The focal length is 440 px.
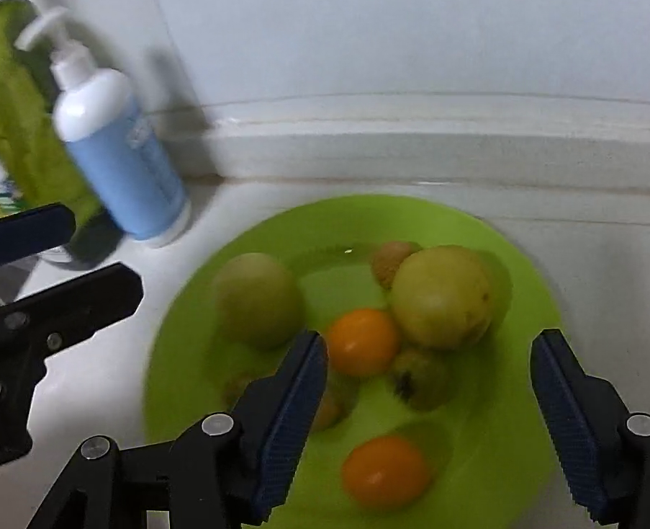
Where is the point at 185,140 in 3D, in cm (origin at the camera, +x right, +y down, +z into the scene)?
(-11.7, -9.5, 33.9)

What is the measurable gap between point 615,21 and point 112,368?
0.37 m

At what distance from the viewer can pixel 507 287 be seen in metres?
0.21

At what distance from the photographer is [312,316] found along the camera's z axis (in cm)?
24.8

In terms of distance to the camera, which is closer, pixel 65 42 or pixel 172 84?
pixel 65 42

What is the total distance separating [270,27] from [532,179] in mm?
197

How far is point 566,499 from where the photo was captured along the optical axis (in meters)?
0.15

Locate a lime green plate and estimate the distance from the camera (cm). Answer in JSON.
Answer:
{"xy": [495, 458], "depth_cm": 16.5}

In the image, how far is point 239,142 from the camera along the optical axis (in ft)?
1.05

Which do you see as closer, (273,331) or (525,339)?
(525,339)

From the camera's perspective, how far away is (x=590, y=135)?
22.2 cm

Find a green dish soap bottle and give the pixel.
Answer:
(2,105)

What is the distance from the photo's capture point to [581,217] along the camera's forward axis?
0.24 meters

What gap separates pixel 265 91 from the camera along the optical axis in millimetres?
294

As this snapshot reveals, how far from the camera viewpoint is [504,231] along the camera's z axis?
0.828ft

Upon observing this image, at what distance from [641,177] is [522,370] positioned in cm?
15.9

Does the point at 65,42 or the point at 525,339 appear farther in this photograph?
the point at 65,42

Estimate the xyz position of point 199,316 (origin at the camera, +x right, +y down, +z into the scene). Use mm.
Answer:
(-75, 31, 256)

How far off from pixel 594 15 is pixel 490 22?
5.9 cm
